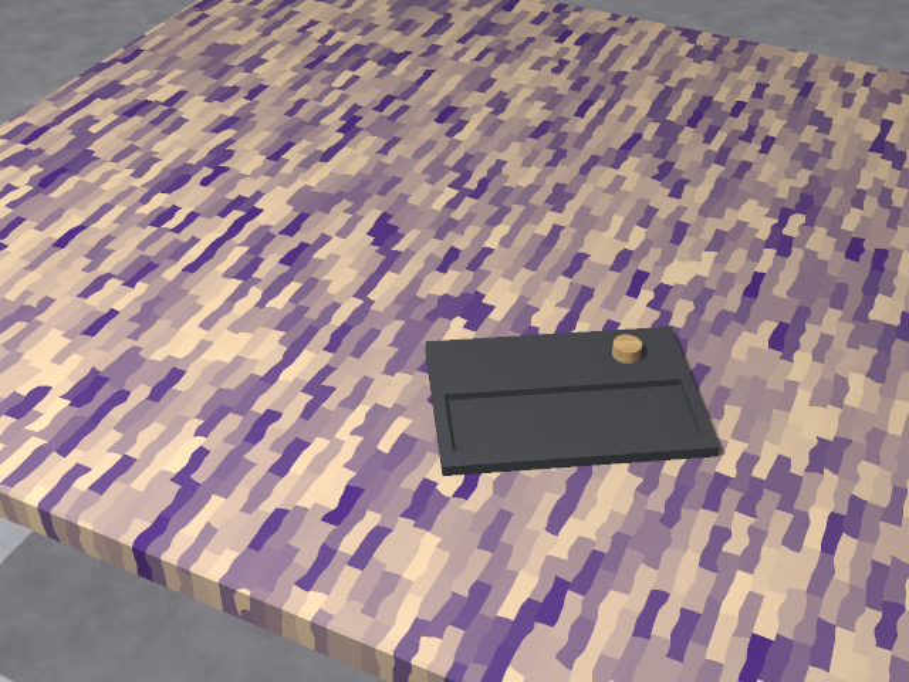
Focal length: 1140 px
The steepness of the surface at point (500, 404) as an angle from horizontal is 1°.
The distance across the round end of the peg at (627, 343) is 0.8 inches.
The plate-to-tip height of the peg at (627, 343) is 0.4 inches.
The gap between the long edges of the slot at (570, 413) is 2.0 inches.
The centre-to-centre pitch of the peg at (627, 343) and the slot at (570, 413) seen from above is 2.8 inches.
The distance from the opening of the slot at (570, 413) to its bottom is 0.2 inches.
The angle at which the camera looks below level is 40°.
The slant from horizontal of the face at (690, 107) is 0°.
